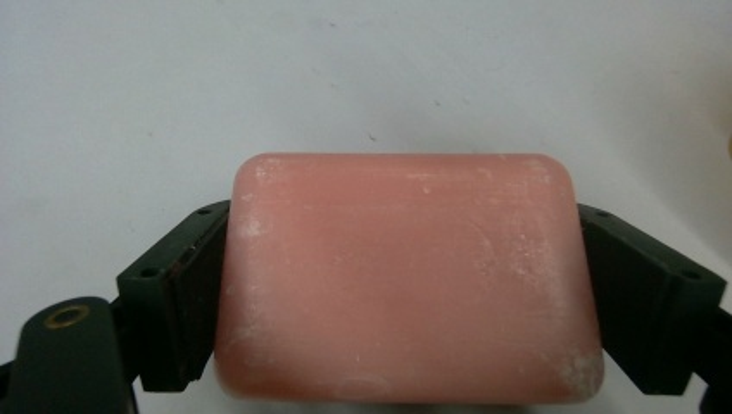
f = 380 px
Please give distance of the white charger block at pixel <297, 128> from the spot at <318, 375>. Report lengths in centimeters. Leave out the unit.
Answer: no white charger block in view
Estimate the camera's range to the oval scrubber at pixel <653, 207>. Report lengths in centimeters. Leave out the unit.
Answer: not visible
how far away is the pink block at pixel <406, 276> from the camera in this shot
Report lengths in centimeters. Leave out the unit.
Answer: 7.3
